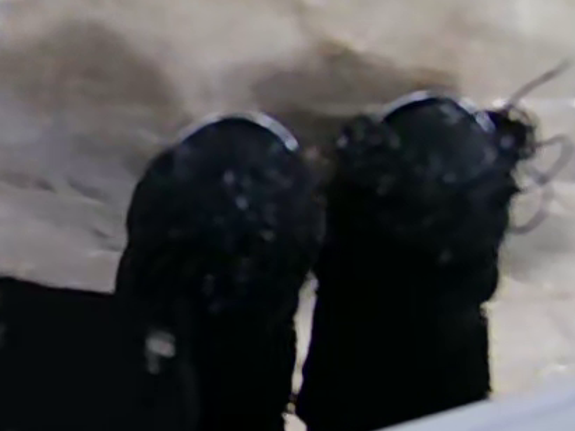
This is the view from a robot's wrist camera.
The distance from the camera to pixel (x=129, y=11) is 76 millimeters.
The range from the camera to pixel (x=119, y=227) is 109 millimeters.
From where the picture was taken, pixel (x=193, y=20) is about 79 millimeters away.
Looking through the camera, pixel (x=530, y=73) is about 89 millimeters away.
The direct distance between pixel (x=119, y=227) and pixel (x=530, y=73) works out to 56 millimeters.
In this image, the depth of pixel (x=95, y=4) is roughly 75 millimeters.
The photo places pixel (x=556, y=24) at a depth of 87 millimeters.
